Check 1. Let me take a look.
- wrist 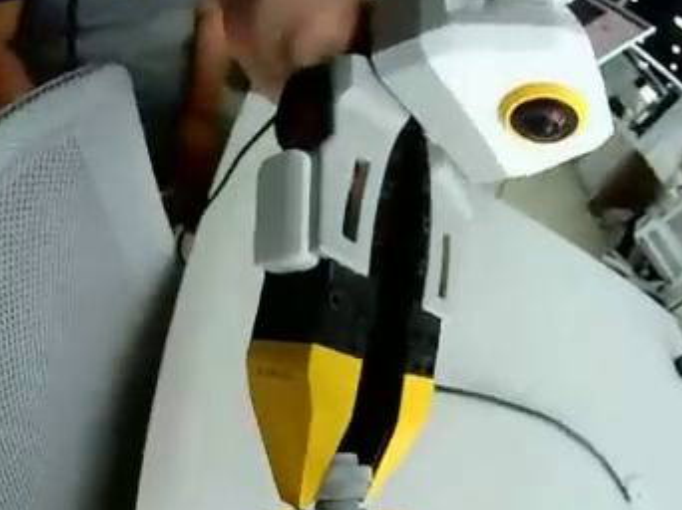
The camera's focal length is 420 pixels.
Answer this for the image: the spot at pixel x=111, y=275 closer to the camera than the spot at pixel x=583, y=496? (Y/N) Y
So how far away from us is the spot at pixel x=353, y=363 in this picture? About 11.0 cm
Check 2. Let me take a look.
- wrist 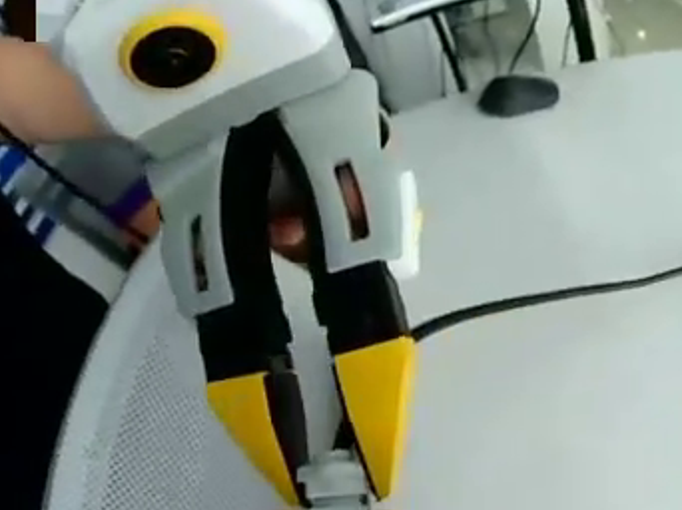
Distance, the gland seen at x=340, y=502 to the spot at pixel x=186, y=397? About 17.8 cm
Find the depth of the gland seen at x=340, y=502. About 10.5 cm
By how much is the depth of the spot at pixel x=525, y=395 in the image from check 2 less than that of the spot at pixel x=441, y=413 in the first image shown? 9.7 cm
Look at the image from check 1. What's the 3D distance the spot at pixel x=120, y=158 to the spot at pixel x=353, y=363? About 21.1 cm
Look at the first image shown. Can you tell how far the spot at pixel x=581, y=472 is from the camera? About 38.4 cm
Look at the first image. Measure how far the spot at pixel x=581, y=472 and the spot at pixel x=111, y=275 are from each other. About 51.2 cm
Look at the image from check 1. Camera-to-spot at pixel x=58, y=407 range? About 19.4 cm
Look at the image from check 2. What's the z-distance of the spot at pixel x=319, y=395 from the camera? About 31.6 cm
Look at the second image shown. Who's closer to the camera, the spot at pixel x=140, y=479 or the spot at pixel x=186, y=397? The spot at pixel x=140, y=479
